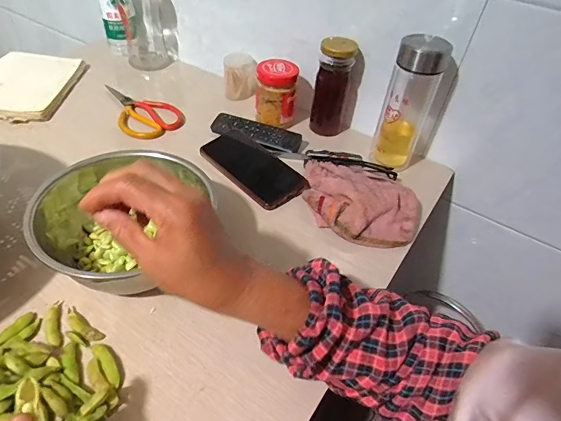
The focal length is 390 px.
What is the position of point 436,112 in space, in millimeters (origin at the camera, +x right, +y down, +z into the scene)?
(228, -144, 587)

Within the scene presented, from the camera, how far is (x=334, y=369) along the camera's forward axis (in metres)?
0.326

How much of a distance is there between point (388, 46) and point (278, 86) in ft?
0.574

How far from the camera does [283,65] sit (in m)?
0.635

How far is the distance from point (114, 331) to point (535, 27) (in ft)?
2.045

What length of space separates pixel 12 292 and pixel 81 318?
90 mm

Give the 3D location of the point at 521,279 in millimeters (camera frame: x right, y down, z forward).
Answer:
(425, 121, 701)

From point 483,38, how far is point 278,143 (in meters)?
0.313

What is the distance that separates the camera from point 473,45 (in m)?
0.533

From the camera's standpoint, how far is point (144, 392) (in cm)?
34.7

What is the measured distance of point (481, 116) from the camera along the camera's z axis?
1.921 feet

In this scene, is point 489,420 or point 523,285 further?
point 523,285

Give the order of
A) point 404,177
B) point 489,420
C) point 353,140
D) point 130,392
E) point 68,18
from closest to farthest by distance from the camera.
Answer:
point 489,420
point 130,392
point 404,177
point 353,140
point 68,18

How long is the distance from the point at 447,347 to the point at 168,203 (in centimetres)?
27.2

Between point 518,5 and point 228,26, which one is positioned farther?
point 228,26

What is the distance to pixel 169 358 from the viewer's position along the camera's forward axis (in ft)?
1.221

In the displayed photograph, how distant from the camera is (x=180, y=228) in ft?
0.891

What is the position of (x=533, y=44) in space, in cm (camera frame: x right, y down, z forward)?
(32.9, -21.6, 52.7)

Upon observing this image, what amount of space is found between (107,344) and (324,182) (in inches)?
13.32

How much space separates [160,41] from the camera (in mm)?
818

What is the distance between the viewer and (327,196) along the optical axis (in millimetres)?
538

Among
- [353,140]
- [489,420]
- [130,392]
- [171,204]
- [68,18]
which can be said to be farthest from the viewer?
[68,18]

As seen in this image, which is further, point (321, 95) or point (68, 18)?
point (68, 18)
